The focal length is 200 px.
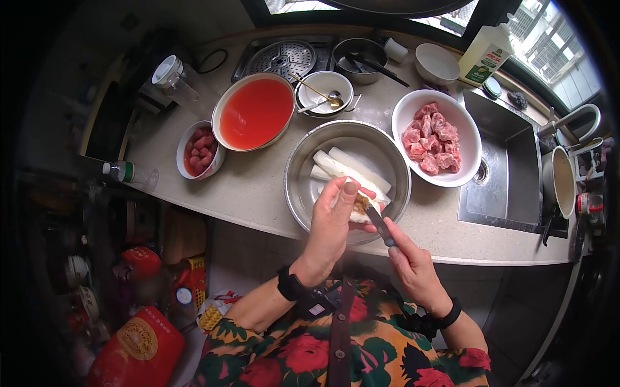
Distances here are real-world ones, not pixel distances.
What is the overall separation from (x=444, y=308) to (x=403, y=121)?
0.376 metres

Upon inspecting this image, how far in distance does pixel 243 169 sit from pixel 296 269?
305 mm

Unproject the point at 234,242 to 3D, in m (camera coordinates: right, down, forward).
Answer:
(-0.566, 0.343, 1.244)

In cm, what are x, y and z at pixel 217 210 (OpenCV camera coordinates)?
(-25.2, 4.6, 46.0)

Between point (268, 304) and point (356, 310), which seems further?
point (356, 310)

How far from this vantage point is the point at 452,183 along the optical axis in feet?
1.102

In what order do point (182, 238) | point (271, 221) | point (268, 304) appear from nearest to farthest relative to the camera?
1. point (268, 304)
2. point (271, 221)
3. point (182, 238)

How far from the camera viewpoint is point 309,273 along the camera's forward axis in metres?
0.246

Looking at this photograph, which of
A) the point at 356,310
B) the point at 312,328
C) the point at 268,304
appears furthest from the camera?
the point at 356,310

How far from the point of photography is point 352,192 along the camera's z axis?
24.5 cm

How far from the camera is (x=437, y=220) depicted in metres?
0.386

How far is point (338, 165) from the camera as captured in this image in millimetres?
394

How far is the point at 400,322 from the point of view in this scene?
0.254m

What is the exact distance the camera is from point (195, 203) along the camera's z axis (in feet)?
1.555

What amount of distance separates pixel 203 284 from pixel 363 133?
4.884 feet

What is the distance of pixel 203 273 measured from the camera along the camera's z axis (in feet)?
3.924

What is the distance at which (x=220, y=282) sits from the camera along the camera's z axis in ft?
4.121

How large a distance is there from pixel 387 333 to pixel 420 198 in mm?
292

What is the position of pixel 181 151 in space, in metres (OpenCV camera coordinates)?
(-0.359, -0.109, 0.428)

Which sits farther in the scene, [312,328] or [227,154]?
[227,154]

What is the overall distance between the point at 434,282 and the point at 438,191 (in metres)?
0.239

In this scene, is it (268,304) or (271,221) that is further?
(271,221)

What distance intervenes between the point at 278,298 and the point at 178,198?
44.9cm
